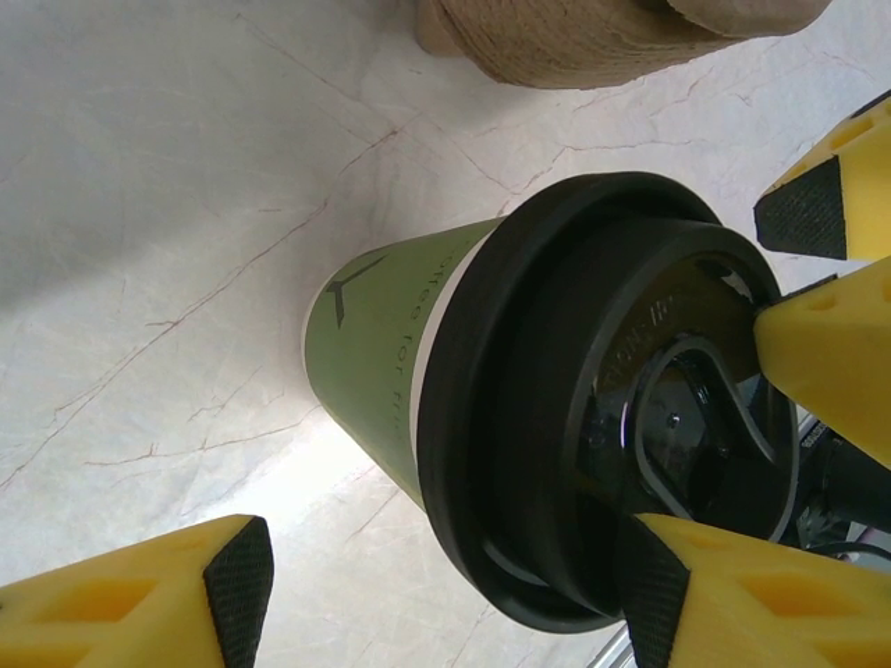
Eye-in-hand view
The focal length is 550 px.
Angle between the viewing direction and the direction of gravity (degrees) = 34
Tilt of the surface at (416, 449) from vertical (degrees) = 13
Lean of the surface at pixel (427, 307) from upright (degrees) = 5
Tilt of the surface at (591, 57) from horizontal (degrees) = 90
